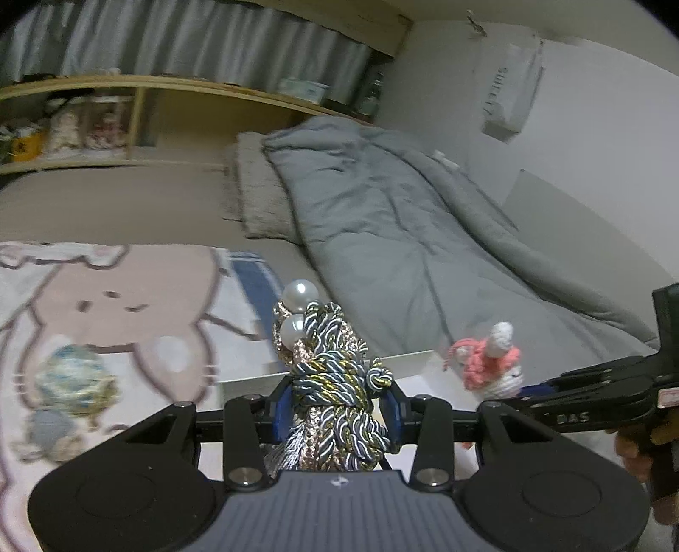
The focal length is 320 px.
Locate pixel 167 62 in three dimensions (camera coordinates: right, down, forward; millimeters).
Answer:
(-668, -962, 812)

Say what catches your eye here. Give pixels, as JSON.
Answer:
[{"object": "tray", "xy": [255, 376]}]

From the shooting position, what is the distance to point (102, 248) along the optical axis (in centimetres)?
44.5

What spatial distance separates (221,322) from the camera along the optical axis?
42.6 cm

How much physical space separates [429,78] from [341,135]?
27.40 inches

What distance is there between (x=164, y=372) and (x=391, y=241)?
485 millimetres

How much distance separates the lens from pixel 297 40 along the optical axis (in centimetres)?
97.3

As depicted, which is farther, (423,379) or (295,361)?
(423,379)

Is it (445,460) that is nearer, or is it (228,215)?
(445,460)

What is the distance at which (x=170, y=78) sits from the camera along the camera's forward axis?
26.20 inches

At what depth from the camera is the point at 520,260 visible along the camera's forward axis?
62.8cm

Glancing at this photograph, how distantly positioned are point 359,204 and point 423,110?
77.8 cm

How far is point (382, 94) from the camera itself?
48.99 inches

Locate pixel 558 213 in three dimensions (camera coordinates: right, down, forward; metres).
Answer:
(0.632, -0.273, 0.714)

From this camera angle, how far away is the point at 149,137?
3.148ft

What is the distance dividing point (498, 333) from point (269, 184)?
0.71m

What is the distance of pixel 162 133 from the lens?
975 millimetres

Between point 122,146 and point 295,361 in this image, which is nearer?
point 295,361
